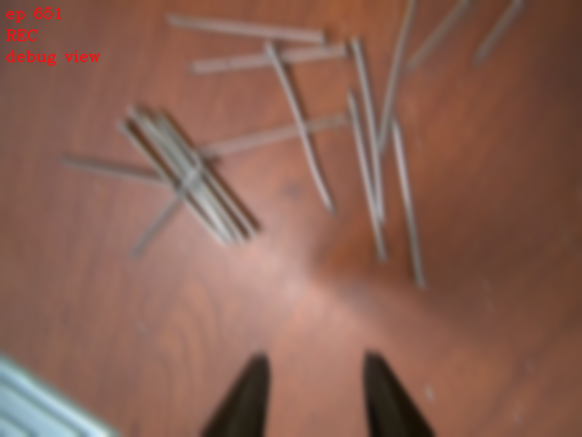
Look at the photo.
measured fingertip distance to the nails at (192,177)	0.101 m
